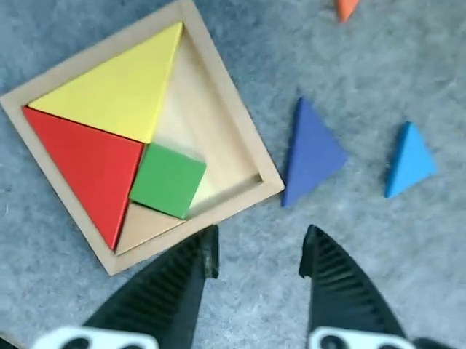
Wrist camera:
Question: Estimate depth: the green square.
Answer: 19.1 centimeters

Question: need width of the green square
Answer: 3.5 centimeters

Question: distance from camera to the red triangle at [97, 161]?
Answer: 18.8 centimeters

